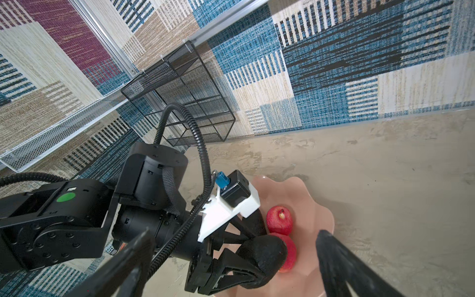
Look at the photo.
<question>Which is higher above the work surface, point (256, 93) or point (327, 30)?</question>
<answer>Point (327, 30)</answer>
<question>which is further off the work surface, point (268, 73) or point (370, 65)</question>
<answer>Point (268, 73)</answer>
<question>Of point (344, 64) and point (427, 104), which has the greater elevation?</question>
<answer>Point (344, 64)</answer>
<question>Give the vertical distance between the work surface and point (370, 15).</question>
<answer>23.6 cm</answer>
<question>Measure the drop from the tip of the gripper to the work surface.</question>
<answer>27.5 cm</answer>
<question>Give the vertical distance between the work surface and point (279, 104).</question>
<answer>8.7 cm</answer>
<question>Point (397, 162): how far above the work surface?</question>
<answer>0.0 cm</answer>
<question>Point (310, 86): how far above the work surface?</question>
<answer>12.0 cm</answer>
